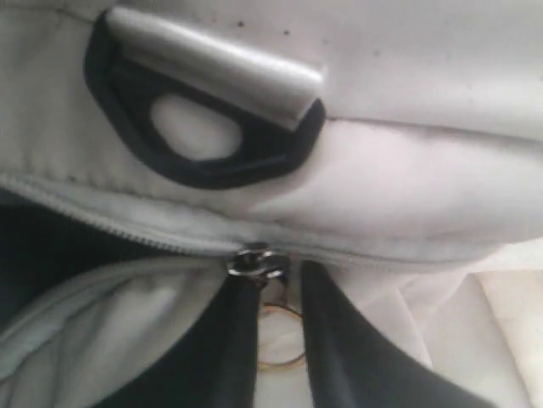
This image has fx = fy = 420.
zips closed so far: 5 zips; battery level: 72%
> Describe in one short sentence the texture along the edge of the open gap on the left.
The edge is lined with a row of small, fine zipper teeth.
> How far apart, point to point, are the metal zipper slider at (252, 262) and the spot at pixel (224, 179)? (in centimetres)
~2.8 centimeters
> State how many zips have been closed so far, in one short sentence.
So far, 5 zips have been closed.
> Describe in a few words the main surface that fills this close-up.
pale, padded fabric
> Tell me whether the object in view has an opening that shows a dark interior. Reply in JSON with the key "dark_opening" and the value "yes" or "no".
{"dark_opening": "yes"}
